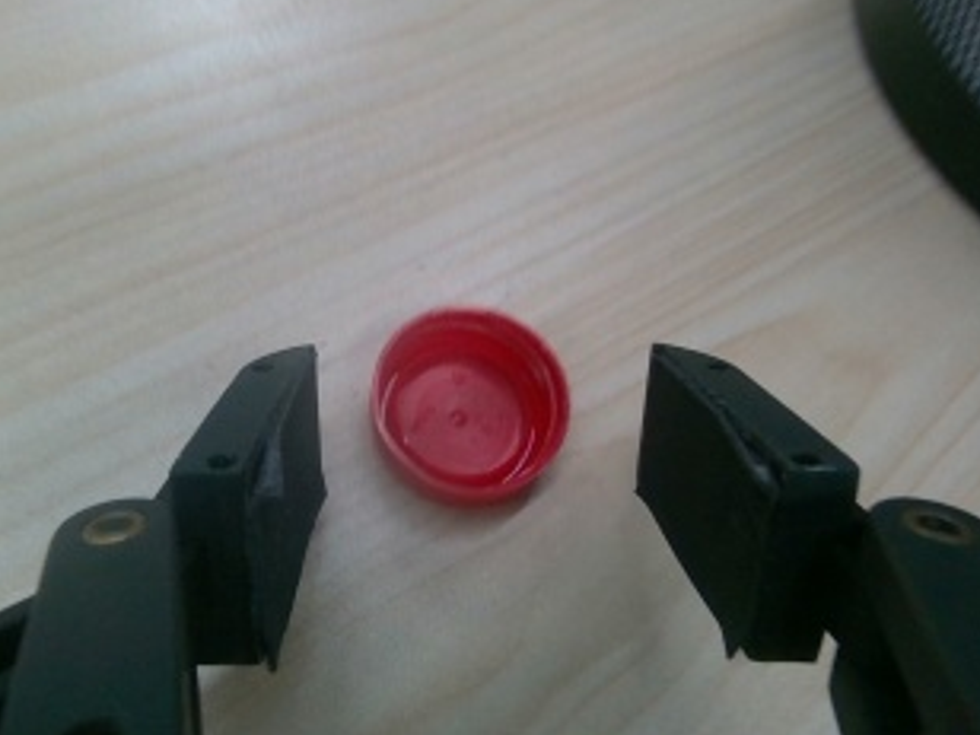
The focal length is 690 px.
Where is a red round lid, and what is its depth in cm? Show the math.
Position in the image: (469, 405)
Endpoints: (373, 405), (567, 405)
Span in pixels = 567 − 373 = 194 px
Real span ≈ 3.3 cm
Depth = focal length × real span ÷ span in pixels = 690 × 3.3 ÷ 194 = 11.7 cm
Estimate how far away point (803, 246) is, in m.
0.15
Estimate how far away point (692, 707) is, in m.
0.11
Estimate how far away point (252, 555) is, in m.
0.07
